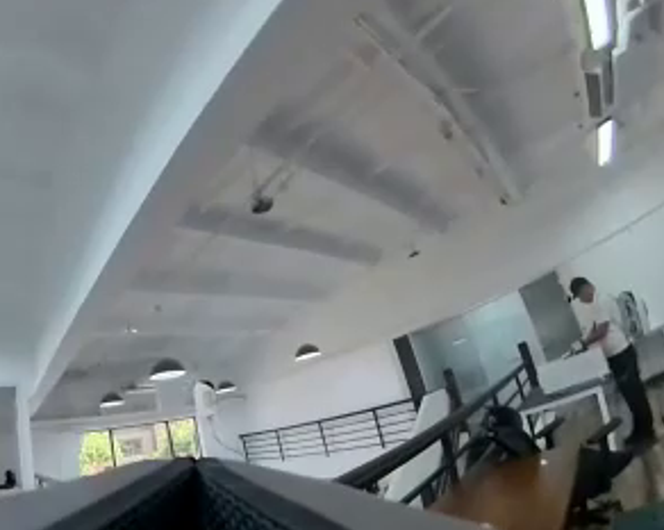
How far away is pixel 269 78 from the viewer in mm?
937

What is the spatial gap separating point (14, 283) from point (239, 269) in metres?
3.466

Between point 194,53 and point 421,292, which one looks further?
point 421,292

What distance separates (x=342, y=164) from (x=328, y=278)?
3.470 metres

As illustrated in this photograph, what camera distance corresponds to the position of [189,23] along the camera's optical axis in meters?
1.095

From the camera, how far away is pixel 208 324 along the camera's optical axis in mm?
6014

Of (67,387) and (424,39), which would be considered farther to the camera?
(67,387)

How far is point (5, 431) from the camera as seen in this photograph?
10.284 feet

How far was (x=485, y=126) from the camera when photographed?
3.979m

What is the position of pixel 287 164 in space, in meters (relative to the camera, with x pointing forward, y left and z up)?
(3.317, 0.391, 0.967)

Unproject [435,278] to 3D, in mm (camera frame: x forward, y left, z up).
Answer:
(6769, -1937, -237)

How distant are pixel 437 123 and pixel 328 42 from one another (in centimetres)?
317.3

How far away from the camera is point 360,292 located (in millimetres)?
7403

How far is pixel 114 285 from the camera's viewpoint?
1.585 m

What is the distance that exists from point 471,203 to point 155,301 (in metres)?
5.421

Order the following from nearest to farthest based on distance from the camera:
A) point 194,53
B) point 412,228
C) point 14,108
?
point 194,53 < point 14,108 < point 412,228

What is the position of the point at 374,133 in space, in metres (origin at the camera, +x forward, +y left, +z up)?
(3.606, -0.470, 1.333)

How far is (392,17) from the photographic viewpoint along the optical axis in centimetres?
225.3

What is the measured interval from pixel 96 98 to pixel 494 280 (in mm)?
6319

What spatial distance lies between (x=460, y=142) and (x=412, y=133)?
2.142 feet

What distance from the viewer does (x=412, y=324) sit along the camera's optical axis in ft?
22.412

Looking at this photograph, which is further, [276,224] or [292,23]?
[276,224]

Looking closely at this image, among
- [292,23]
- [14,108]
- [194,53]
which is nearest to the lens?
[292,23]
